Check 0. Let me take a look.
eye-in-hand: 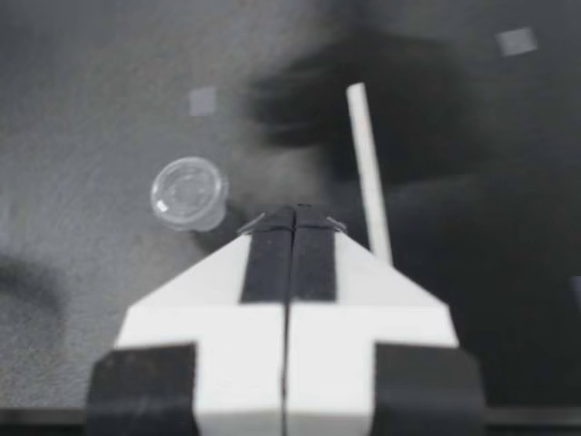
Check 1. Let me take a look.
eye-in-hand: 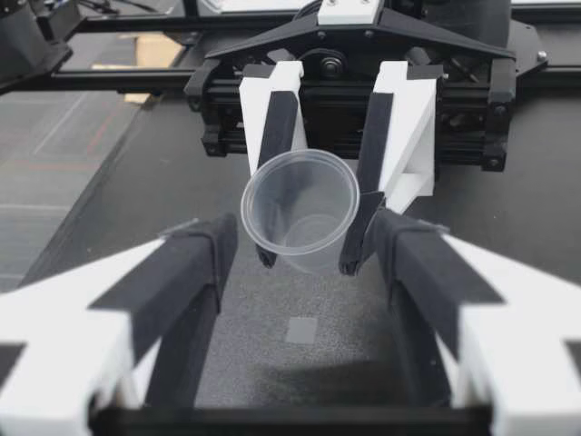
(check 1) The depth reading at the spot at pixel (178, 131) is 606 mm.
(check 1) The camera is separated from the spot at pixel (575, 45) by 681 mm.
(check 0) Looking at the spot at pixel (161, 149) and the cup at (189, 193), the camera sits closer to the cup at (189, 193).
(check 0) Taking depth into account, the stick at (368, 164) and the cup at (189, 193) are 115 mm apart.
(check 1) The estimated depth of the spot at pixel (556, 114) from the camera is 566 mm.
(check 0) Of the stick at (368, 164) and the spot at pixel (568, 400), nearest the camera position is the spot at pixel (568, 400).
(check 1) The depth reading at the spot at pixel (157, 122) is 626 mm.
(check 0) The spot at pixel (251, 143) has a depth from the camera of 397 mm.
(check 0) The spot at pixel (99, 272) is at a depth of 380 mm.
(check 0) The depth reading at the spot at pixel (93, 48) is 466 mm.
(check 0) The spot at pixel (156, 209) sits 352 mm from the camera.
